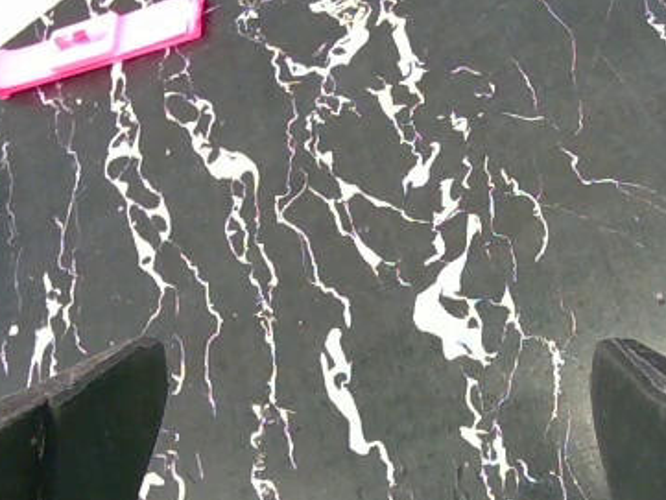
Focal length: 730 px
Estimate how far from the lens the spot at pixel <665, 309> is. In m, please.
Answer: 0.234
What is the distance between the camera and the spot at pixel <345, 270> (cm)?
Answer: 30.6
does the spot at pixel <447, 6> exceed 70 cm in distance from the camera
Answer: no
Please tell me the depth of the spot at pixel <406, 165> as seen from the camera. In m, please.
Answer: 0.303
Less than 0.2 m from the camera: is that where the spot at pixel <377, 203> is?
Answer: no
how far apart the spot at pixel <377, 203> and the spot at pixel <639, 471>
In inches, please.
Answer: 8.0
